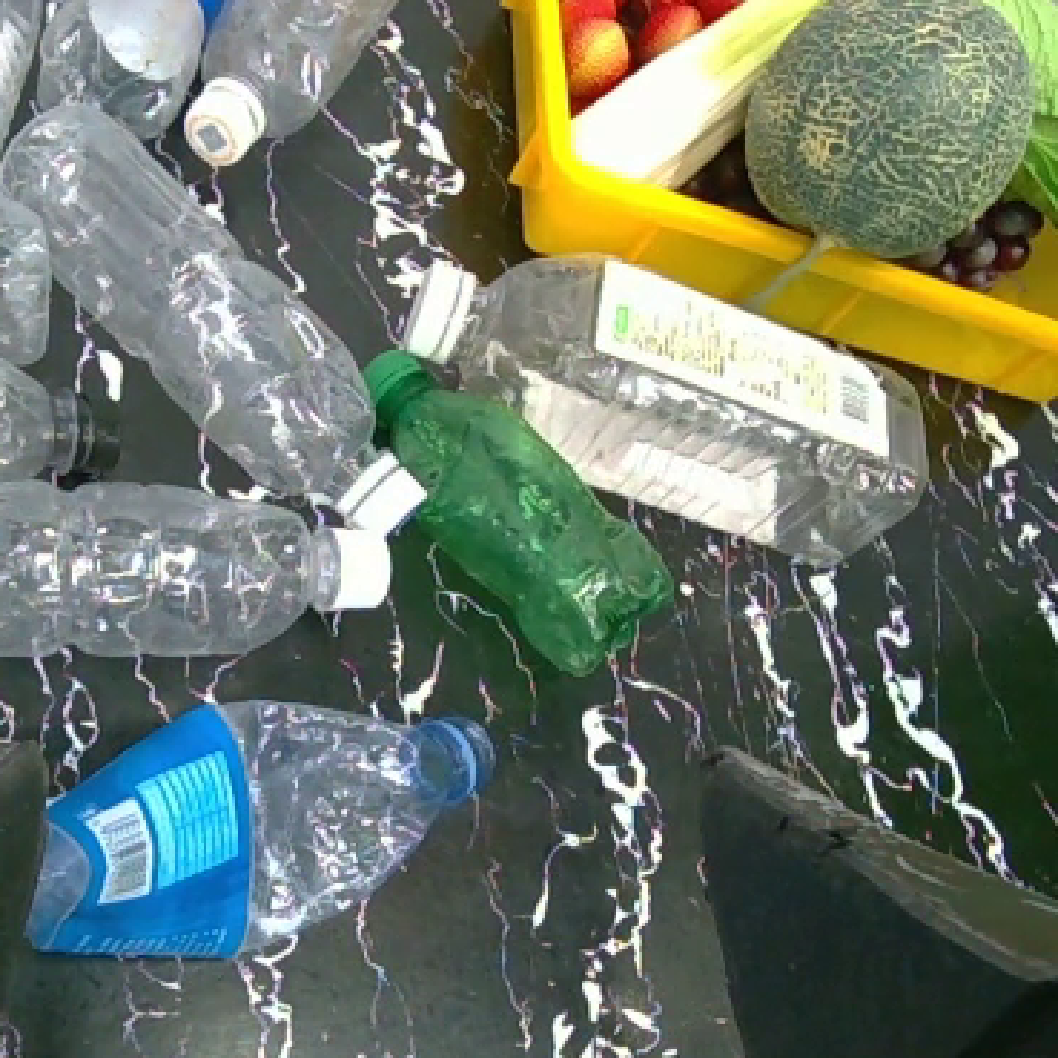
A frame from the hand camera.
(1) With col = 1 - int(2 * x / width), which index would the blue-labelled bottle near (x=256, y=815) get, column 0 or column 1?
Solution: column 1
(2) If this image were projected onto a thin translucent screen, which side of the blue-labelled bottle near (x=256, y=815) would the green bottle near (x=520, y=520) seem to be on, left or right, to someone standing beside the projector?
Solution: right
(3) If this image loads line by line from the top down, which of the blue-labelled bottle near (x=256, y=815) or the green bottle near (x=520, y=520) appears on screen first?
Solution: the green bottle
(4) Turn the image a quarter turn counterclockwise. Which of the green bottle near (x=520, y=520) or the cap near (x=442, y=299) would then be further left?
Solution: the cap
